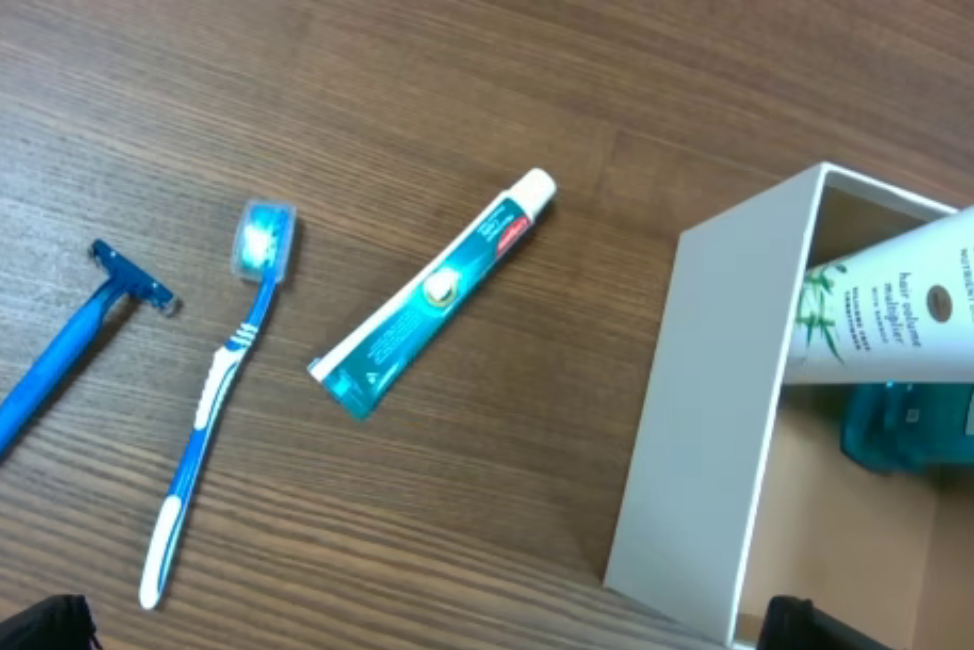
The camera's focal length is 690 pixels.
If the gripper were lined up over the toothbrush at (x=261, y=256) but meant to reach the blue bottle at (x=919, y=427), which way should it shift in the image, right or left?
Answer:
Right.
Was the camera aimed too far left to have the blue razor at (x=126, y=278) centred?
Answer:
No.
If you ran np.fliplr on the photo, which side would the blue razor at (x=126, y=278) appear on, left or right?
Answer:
Right.
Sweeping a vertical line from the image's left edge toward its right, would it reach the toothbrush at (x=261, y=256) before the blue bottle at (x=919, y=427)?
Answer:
Yes.
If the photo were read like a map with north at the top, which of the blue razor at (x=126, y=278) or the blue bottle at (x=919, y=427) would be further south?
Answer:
The blue bottle.
